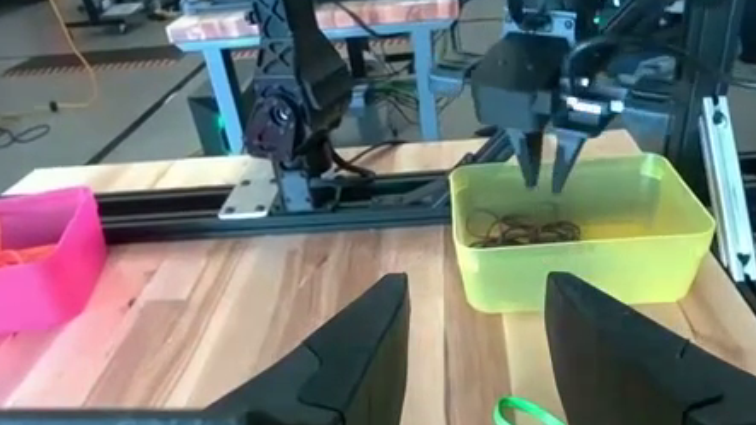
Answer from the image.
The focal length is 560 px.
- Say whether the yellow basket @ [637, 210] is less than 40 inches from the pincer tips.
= yes
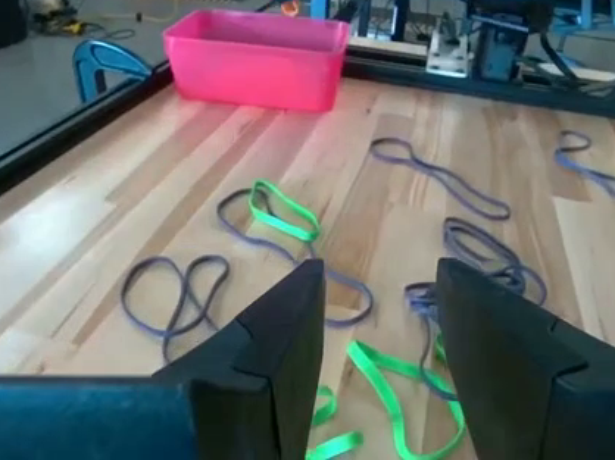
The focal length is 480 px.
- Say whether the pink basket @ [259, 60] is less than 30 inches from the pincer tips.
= yes
